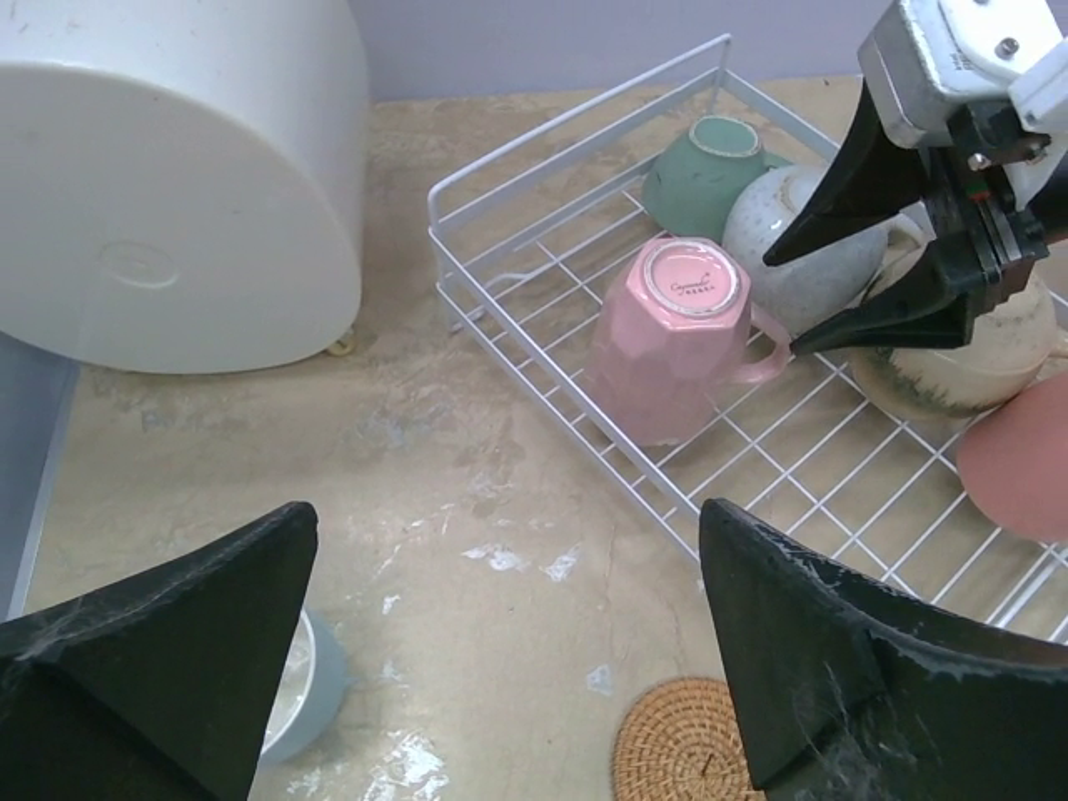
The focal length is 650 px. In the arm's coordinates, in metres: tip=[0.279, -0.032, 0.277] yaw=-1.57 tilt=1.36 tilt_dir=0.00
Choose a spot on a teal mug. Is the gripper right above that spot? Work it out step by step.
Teal mug: at (695, 182)
Going straight down, the gripper lands at: (518, 676)
Error right in the image ≈ 0.118 m
Error up in the image ≈ 0.304 m
Image right, in the arm's axes = (cos(yaw), sin(yaw)) = (cos(-1.57), sin(-1.57)) = (0.001, -1.000)
Image up, in the arm's axes = (-sin(yaw), cos(yaw)) = (1.000, 0.001)
Move = error right · image right + error up · image up = 0.118 · (0.001, -1.000) + 0.304 · (1.000, 0.001) = (0.304, -0.118) m
Target = tip + move = (0.279, -0.032) + (0.304, -0.118) = (0.583, -0.150) m
Distance to move = √(0.304² + (-0.118)²) = 0.326 m
Lined up (within 0.02 m)? 0.326 ≥ 0.02, so no
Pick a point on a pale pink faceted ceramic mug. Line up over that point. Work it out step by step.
Pale pink faceted ceramic mug: at (676, 317)
Going straight down, the gripper lands at: (518, 676)
Error right in the image ≈ 0.075 m
Error up in the image ≈ 0.138 m
Image right, in the arm's axes = (cos(yaw), sin(yaw)) = (cos(-1.57), sin(-1.57)) = (0.001, -1.000)
Image up, in the arm's axes = (-sin(yaw), cos(yaw)) = (1.000, 0.001)
Move = error right · image right + error up · image up = 0.075 · (0.001, -1.000) + 0.138 · (1.000, 0.001) = (0.138, -0.075) m
Target = tip + move = (0.279, -0.032) + (0.138, -0.075) = (0.417, -0.107) m
Distance to move = √(0.138² + (-0.075)²) = 0.157 m
Lined up before the move (within 0.02 m)? 0.157 ≥ 0.02, so no
